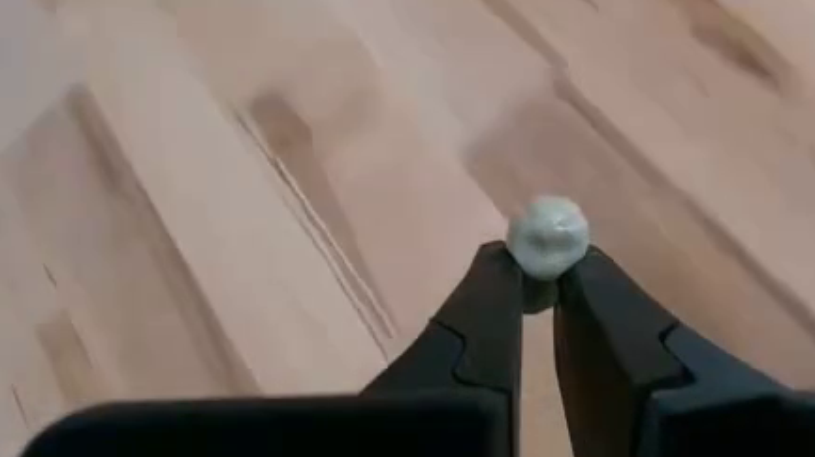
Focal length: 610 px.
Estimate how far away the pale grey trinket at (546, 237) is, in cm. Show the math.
Physical size ≈ 1.4 cm
Edges: (516, 262), (581, 210)
Size in the image = √((581 - 516)² + (262 - 210)²) = 83 px
Distance from the camera = focal length × physical size / size in the image = 610 × 1.4 / 83 = 10.3 cm
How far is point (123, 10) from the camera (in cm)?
23.4
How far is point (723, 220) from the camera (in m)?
0.16
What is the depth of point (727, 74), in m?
0.17
